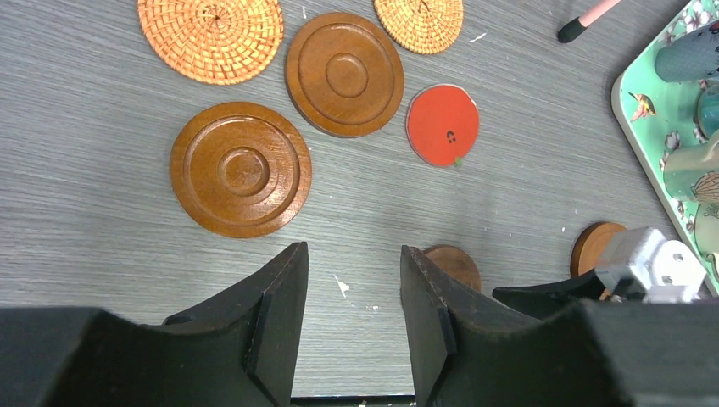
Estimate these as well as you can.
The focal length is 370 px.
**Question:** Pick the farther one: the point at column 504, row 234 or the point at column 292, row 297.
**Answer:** The point at column 504, row 234 is deeper.

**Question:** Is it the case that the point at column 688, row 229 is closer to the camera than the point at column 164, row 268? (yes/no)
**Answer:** no

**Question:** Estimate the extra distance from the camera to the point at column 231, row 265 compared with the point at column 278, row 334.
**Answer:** Close to 20.5 centimeters.

